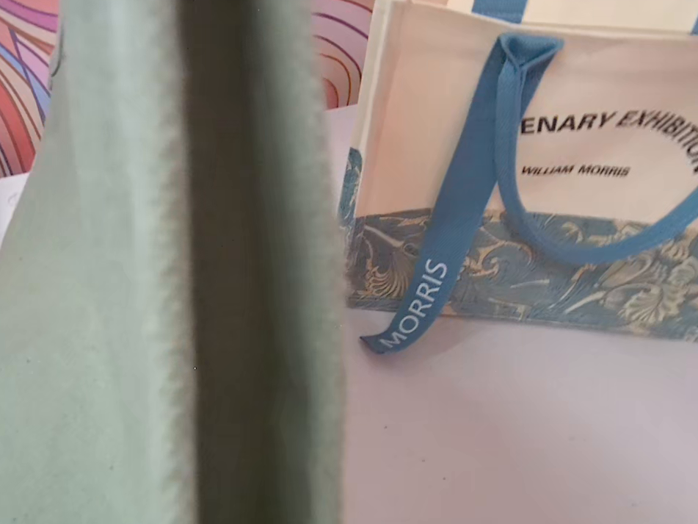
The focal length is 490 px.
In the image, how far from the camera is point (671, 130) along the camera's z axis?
443 mm

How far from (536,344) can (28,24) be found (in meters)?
0.649

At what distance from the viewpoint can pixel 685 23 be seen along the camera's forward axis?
0.463 metres

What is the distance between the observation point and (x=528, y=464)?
412 millimetres

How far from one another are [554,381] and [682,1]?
0.286 metres

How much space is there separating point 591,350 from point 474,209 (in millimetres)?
184

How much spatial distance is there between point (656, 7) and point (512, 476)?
34.9cm

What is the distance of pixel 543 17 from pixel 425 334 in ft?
0.831

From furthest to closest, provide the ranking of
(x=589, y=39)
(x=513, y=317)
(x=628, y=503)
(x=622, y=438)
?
(x=513, y=317) > (x=622, y=438) > (x=628, y=503) > (x=589, y=39)

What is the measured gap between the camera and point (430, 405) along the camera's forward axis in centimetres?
43.4

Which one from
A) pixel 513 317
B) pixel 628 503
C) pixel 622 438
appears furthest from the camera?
pixel 513 317

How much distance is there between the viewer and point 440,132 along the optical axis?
1.350 ft

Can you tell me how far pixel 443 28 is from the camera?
365 millimetres

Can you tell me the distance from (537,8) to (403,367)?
0.282m

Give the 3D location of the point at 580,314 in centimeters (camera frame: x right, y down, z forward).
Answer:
(21.1, 5.0, 52.7)

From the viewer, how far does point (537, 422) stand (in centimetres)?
44.3

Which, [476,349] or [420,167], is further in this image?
[476,349]

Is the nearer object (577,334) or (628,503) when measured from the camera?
(628,503)

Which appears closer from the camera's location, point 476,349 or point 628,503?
point 628,503

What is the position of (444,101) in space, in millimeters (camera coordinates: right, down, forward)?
(62, -106, 396)

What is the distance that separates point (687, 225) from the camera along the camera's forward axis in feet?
1.441

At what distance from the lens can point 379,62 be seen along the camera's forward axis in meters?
0.377

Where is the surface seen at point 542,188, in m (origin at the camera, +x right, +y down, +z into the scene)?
(0.152, -0.053, 0.466)
